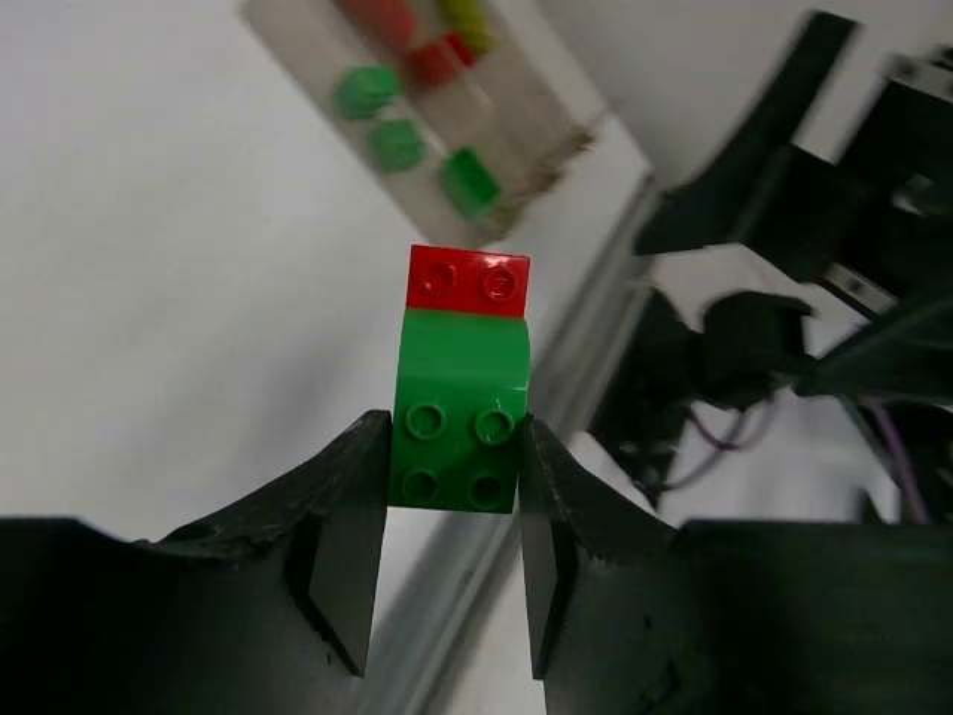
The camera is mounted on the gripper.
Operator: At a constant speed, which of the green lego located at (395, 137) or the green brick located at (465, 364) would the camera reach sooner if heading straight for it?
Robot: The green brick.
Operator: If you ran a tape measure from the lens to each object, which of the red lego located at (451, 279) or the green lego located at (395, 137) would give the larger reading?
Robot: The green lego.
